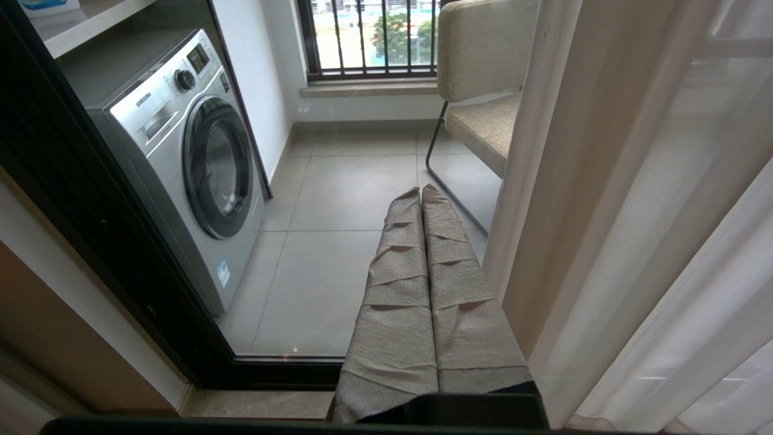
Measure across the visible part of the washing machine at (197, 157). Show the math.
Actual size ≈ 80.5 cm
Opposite edges: (123, 34), (252, 248)
Size in the image = √((252 − 123)² + (248 − 34)²) = 250 px
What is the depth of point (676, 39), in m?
0.33
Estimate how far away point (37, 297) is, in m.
0.72
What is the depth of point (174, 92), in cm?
104.1
